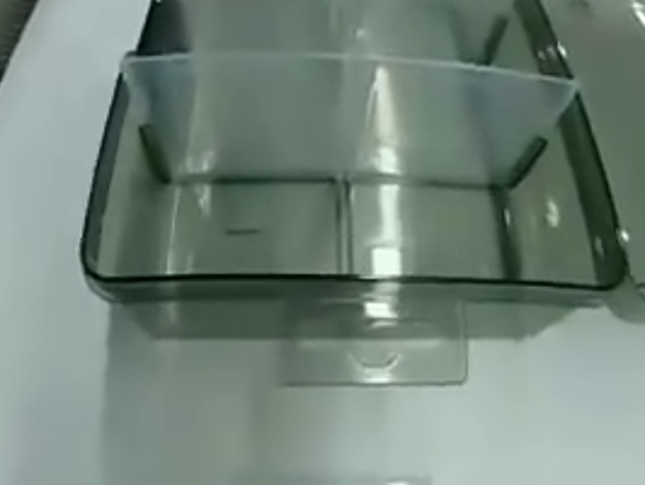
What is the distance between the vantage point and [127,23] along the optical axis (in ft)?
0.62

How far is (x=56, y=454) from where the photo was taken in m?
0.12

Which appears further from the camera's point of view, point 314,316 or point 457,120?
point 457,120

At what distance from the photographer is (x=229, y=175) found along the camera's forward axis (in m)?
0.15

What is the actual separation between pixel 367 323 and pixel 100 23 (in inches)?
6.96

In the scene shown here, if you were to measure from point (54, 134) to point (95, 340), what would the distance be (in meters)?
0.08

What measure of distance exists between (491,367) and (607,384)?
40 millimetres

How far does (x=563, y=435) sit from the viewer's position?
0.13m

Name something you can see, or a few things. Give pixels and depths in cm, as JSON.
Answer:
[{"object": "box", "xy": [345, 195], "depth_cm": 15.4}]

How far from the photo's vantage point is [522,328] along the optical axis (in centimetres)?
14.0

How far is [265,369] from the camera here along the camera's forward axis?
0.433 feet

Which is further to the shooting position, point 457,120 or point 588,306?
point 457,120

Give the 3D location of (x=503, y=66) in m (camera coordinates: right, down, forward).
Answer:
(0.061, -0.062, 0.162)

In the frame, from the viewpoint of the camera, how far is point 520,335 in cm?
13.9

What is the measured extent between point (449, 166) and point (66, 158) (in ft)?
0.41

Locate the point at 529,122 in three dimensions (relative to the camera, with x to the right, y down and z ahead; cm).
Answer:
(5.5, -3.4, 12.7)

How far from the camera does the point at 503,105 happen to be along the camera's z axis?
122 mm

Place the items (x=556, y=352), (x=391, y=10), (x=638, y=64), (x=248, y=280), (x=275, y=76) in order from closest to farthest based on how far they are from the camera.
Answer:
(x=248, y=280) < (x=275, y=76) < (x=556, y=352) < (x=638, y=64) < (x=391, y=10)
